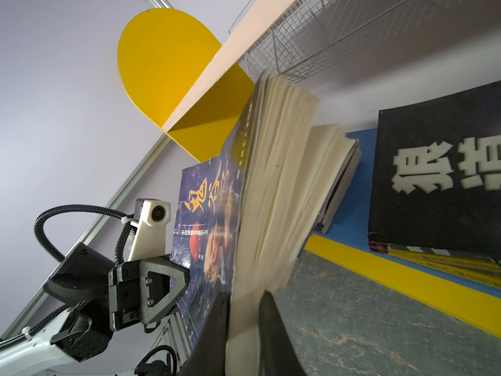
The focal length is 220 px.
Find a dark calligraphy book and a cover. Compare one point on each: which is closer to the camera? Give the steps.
Dark calligraphy book: pixel (251, 196), depth ≈ 9.1 cm
Cover: pixel (462, 188), depth ≈ 19.2 cm
Depths: 9.1 < 19.2
Closer: dark calligraphy book
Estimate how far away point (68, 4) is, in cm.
62.6
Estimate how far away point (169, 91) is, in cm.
39.5
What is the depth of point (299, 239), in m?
0.099
